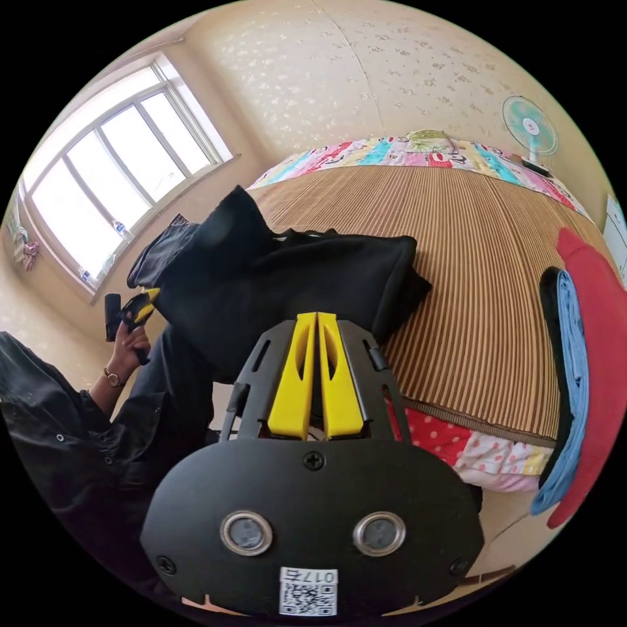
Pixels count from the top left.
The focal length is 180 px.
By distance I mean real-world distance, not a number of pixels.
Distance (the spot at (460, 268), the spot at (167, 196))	88.9 in
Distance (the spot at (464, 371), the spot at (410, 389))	3.2 in
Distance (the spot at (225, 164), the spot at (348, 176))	66.6 in
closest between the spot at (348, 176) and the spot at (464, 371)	The spot at (464, 371)
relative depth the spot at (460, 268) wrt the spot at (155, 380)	-6.1 in
